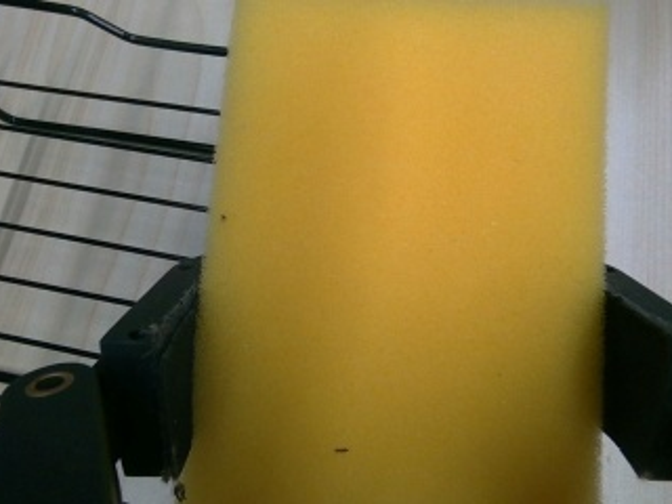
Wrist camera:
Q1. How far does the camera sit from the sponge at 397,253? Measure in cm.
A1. 7.1 centimetres

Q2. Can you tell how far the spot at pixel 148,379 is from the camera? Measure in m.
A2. 0.066 metres

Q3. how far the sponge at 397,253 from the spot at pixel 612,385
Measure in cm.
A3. 4.4 centimetres

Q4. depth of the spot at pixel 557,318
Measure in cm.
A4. 7.2 centimetres

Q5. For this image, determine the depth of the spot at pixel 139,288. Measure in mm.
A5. 181 millimetres

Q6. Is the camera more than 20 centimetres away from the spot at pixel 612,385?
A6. no

